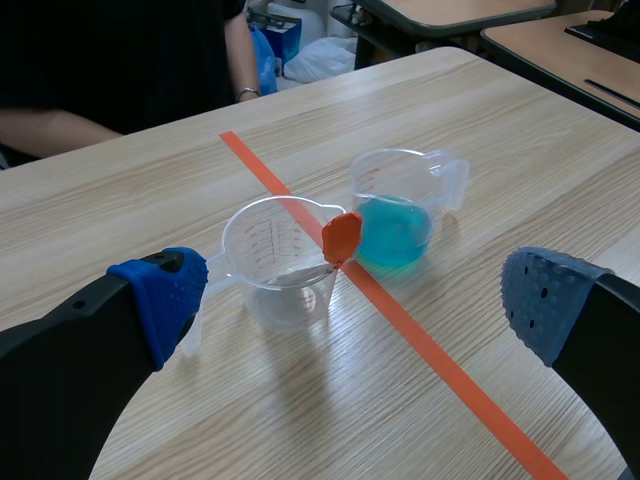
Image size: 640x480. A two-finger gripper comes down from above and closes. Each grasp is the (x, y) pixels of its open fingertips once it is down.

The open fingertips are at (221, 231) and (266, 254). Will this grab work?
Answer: Yes

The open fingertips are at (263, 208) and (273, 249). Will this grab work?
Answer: Yes

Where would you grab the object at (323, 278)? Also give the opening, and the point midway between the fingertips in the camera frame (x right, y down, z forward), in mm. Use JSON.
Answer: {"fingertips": [[196, 299], [263, 282]], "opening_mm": 51, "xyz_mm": [-70, 32, 298]}

